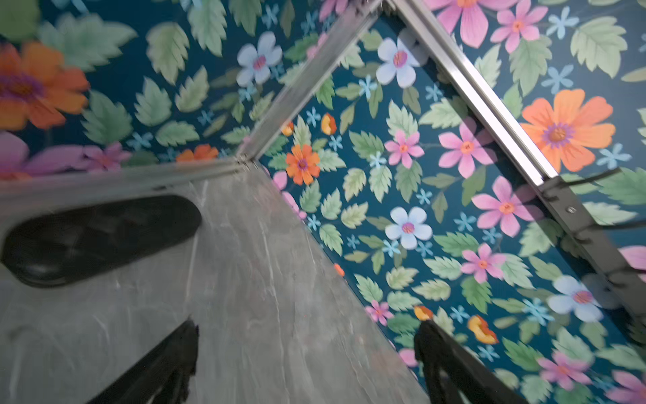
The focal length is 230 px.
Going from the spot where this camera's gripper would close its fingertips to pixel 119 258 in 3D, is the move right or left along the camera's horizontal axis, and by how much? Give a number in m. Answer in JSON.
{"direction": "left", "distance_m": 0.181}

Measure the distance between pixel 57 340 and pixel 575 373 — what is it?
74.1 centimetres

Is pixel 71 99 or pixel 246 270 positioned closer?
pixel 71 99

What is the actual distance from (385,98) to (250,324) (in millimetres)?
432

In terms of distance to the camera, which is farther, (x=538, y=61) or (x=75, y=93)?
(x=538, y=61)

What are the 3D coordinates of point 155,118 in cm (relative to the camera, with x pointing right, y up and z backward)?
(-20.7, 10.4, -29.8)

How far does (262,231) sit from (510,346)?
0.53 meters

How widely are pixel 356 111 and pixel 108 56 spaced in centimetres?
38.1

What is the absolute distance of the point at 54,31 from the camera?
0.574 feet

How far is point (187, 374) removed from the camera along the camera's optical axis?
0.08 meters

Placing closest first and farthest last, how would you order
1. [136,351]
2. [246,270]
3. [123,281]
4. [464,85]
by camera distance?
[136,351] < [123,281] < [246,270] < [464,85]

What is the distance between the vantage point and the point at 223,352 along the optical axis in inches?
10.22

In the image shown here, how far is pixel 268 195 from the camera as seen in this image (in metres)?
0.49

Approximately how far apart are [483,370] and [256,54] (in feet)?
1.28

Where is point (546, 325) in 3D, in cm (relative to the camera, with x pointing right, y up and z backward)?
(42.8, -20.8, -41.2)

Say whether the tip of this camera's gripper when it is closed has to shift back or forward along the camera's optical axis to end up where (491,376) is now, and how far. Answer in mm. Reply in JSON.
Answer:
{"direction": "back", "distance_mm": 28}

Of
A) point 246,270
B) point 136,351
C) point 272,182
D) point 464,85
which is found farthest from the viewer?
point 272,182

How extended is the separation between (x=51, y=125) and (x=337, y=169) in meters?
0.42

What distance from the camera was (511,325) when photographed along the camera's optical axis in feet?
1.42

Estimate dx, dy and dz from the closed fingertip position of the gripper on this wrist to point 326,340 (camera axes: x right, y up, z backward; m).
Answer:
(0.024, -0.167, -0.288)

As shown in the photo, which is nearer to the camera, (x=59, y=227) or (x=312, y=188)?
(x=59, y=227)

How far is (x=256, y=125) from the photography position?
485 millimetres

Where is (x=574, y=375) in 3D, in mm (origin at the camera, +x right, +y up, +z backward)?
(477, -293, -410)

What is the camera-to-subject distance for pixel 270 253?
0.40 m

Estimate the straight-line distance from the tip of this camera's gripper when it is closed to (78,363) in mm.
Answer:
217

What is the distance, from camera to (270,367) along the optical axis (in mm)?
288

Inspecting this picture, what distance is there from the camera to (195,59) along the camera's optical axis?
0.27 m
